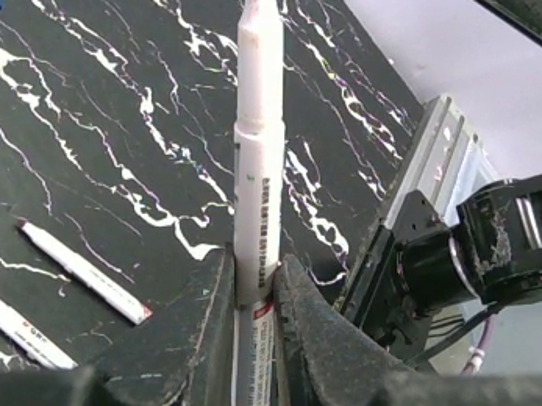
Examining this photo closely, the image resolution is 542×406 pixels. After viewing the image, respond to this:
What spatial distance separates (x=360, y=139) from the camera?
573mm

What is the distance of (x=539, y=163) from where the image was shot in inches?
29.35

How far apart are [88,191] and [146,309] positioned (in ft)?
0.25

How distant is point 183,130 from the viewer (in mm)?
418

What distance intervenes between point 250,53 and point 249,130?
1.5cm

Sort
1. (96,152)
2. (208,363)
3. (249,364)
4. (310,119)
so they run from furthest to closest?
(310,119) > (96,152) > (249,364) > (208,363)

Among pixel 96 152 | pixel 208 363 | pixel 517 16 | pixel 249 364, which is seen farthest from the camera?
pixel 96 152

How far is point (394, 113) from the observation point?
25.26 inches

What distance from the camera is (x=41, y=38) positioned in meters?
0.36

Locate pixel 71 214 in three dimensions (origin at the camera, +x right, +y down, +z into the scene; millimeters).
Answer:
(-109, 6, 333)

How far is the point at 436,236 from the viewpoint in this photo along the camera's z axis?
1.638 feet

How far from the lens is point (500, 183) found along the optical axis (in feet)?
1.50

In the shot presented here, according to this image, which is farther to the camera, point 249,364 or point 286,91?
point 286,91

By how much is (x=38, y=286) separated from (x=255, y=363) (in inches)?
7.30

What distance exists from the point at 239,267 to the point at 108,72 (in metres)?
0.29

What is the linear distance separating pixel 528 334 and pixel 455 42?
33.0cm

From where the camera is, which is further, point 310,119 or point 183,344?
point 310,119

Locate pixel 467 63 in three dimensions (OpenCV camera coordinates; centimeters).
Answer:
(22.5, -16.0, 70.0)

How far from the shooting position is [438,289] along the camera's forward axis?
49.4cm

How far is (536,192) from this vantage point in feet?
1.43

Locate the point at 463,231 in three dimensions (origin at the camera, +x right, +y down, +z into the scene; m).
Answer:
(0.149, 0.022, 0.479)

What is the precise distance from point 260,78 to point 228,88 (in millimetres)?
362

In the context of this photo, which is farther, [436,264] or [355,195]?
[355,195]
